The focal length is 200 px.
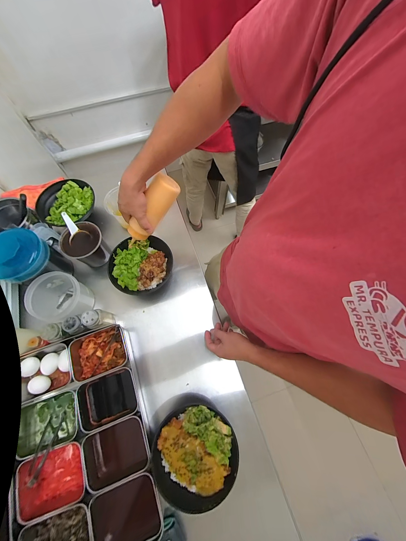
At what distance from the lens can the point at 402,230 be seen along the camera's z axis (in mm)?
152

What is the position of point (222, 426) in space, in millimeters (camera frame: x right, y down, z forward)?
(42, 343, 441)

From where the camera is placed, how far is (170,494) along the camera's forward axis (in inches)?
15.99

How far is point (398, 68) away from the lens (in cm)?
13.0

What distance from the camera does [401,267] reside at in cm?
15.4

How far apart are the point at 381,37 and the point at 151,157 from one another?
1.082 ft

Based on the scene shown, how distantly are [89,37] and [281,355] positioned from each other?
5.500 feet

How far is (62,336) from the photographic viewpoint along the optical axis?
50.7 centimetres

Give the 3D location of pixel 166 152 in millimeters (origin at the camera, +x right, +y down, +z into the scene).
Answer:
(-69, -223, 377)

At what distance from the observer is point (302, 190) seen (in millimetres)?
213

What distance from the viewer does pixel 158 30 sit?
1143 mm

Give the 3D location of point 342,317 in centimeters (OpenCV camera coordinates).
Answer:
(13.9, 4.6, 19.9)

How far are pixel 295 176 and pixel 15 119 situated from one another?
5.477ft

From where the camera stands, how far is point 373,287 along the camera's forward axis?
171 millimetres

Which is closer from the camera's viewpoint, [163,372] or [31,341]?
[31,341]

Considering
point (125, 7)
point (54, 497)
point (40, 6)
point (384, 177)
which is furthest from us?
point (125, 7)

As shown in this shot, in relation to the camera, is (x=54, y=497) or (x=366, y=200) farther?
(x=54, y=497)

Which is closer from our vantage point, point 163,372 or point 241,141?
point 241,141

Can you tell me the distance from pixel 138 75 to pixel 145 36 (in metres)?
0.174

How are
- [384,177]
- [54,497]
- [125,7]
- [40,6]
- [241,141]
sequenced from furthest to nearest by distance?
[125,7], [40,6], [241,141], [54,497], [384,177]

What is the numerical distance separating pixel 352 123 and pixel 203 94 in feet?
0.819

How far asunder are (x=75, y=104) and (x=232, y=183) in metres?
1.045

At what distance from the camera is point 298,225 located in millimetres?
233
